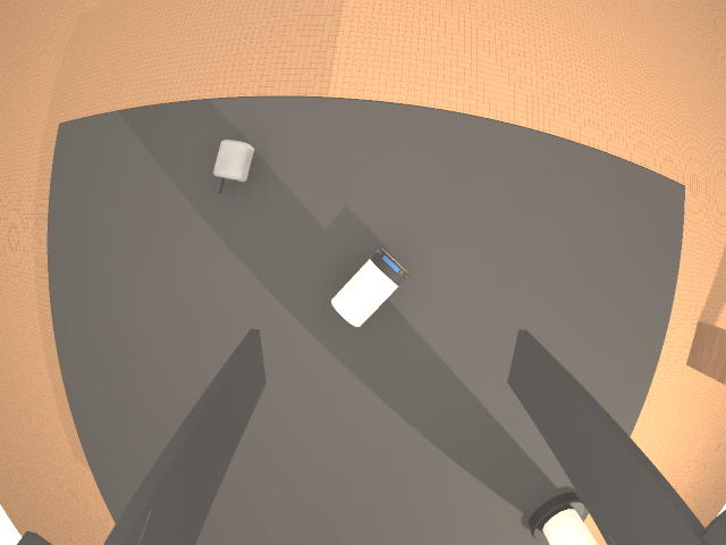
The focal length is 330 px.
dist the surface at [90, 315] to the charger at [233, 162] ... 269 mm.
sensor-to-surface at [554, 474] distance ... 320 mm.
d_depth(the surface at [601, 542], the surface at [345, 341]) ... 946 mm.
closest between the surface at [363, 453] and the charger at [233, 162] ... The charger at [233, 162].
